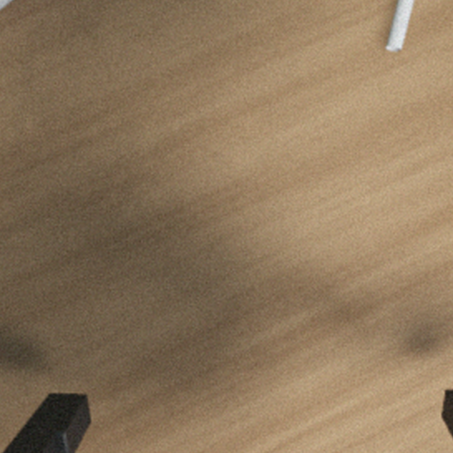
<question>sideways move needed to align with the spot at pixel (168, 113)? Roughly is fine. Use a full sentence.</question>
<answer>The lateral move that lines the hand up with the spot at pixel (168, 113) is 3 centimetres left.</answer>
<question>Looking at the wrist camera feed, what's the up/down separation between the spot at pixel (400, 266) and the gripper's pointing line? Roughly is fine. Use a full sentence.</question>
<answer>The up/down move of the end effector in its own frame that lines it up with the spot at pixel (400, 266) is 3 centimetres up.</answer>
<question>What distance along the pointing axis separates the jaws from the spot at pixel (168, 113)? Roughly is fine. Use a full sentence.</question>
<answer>The gripper's remaining advance to be level with the spot at pixel (168, 113) is 3 centimetres.</answer>
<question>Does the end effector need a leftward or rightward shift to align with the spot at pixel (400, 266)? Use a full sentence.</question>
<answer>Horizontally, the spot at pixel (400, 266) is offset from the gripper to the right.</answer>
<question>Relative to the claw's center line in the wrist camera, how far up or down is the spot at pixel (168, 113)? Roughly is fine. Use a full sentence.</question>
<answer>To line the gripper up with the spot at pixel (168, 113) in its own frame, it must move 7 centimetres up.</answer>
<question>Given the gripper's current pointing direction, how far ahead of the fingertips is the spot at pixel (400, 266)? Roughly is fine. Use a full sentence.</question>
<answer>The forward offset of the spot at pixel (400, 266) from the gripper's fingertips along the approach axis is 3 centimetres.</answer>
